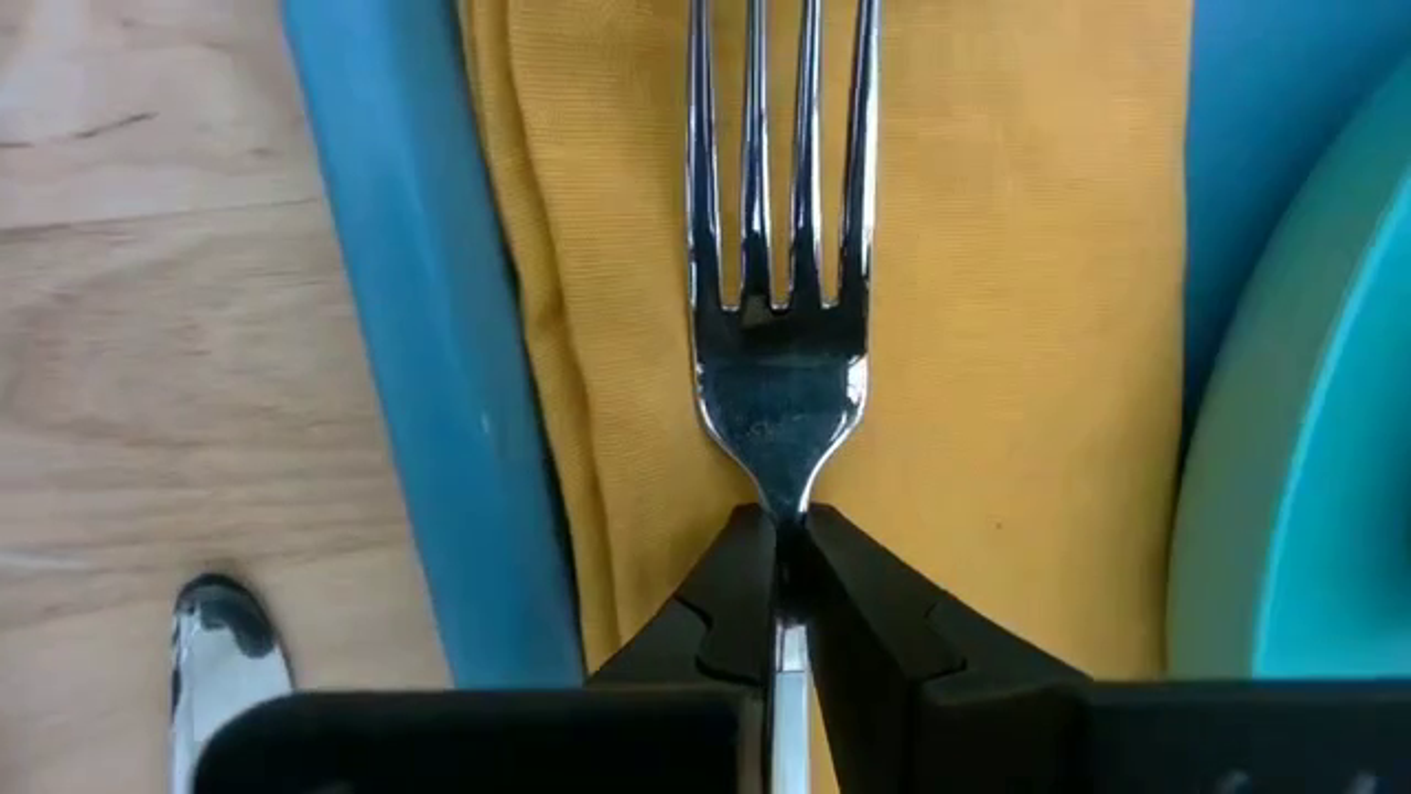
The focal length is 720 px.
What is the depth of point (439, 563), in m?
0.10
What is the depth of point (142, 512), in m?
0.09
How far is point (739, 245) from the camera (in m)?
0.10
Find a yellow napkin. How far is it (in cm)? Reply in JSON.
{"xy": [1002, 473], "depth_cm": 12.5}
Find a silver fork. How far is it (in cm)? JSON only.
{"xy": [781, 351], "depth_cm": 10.3}
